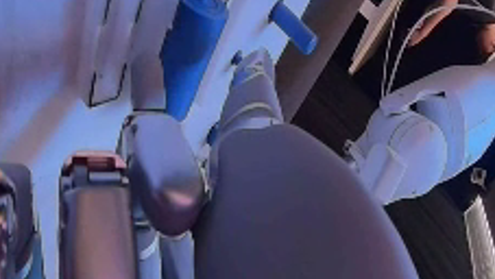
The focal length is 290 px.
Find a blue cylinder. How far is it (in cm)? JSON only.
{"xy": [199, 20], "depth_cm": 13.1}
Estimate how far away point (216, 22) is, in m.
0.136
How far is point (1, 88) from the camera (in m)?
0.101
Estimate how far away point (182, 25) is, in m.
0.133
